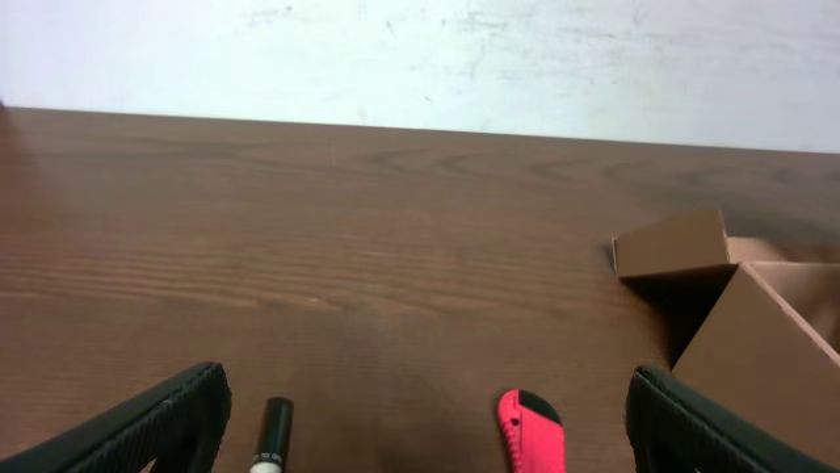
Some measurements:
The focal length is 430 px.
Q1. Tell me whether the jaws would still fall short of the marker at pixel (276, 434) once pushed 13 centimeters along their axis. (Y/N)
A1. N

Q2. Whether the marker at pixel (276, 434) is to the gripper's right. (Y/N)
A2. N

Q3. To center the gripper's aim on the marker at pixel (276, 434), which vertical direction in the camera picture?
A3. Down, toward the marker at pixel (276, 434).

